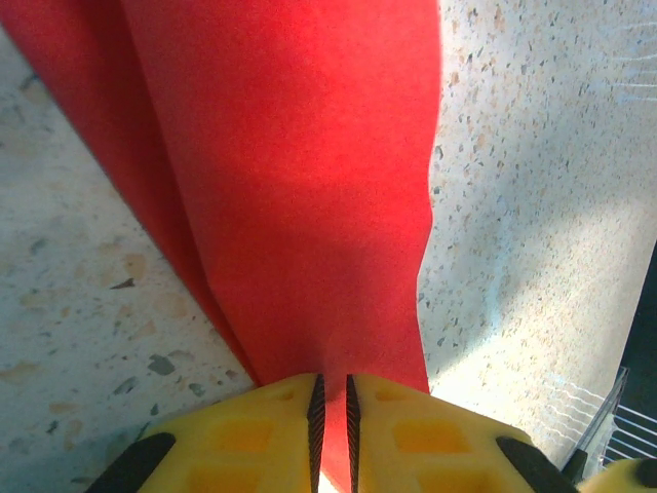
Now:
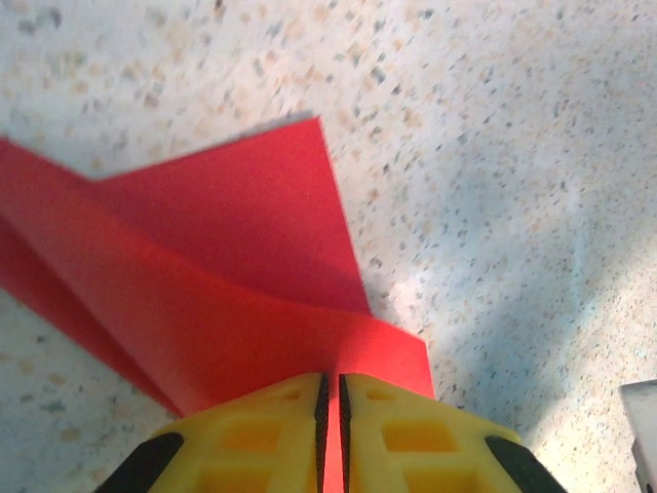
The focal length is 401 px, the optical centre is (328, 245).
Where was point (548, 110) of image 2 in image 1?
[577, 85]
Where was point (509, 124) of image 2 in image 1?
[553, 79]
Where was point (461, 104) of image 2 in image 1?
[531, 33]
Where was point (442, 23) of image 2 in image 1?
out of view
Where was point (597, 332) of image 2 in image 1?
[551, 318]
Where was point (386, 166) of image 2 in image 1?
[471, 55]
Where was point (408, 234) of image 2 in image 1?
[467, 138]
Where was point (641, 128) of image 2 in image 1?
[617, 145]
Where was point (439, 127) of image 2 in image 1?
[513, 45]
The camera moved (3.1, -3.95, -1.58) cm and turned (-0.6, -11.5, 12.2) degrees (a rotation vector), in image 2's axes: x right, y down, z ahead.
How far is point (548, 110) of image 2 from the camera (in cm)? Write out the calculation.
In image 1: (577, 85)
Lens distortion: small
With the camera's turn undone = (577, 85) rotated by (0.6, 11.5, -12.2) degrees = (657, -12)
Shift in y = -12 − 110 = -122 px
Pixels from centre = -12 − 245 = -257 px
Depth = (focal length × move down − pixels from centre × move ahead) / shift = (401 × (-3.95) − (-257) × (-1.58)) / (-122) = (-1583.95 − 406.06) / (-122) = -1990.01 / (-122) = 16.3 cm
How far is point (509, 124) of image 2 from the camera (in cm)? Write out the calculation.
In image 1: (553, 79)
Lens distortion: small
With the camera's turn undone = (553, 79) rotated by (0.6, 11.5, -12.2) degrees = (625, -9)
Shift in y = -9 − 124 = -133 px
Pixels from centre = -9 − 245 = -254 px
Depth = (focal length × move down − pixels from centre × move ahead) / shift = (401 × (-3.95) − (-254) × (-1.58)) / (-133) = (-1583.95 − 401.32) / (-133) = -1985.27 / (-133) = 14.9 cm
